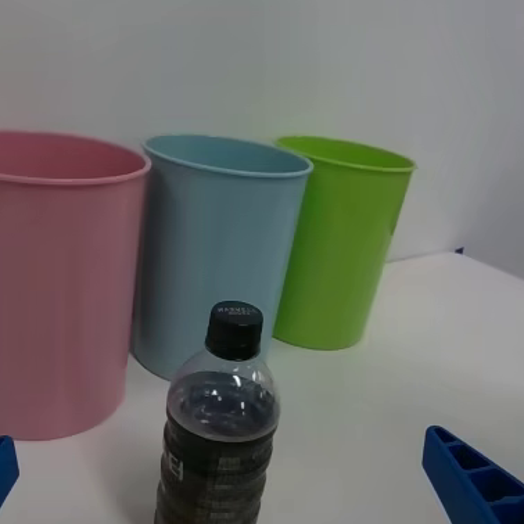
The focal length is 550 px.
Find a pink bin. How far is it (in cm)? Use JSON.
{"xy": [39, 261], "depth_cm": 37.6}
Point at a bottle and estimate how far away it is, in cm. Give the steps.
Pixel: (223, 416)
Endpoints: (164, 432), (270, 445)
Apparent size = √((270 - 164)² + (445 - 432)²) = 107 px
Physical size ≈ 6.3 cm
Depth = focal length × physical size / apparent size = 550 × 6.3 / 107 = 32.4 cm
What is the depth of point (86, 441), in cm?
45.5
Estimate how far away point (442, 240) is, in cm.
99.0
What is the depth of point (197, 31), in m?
0.550
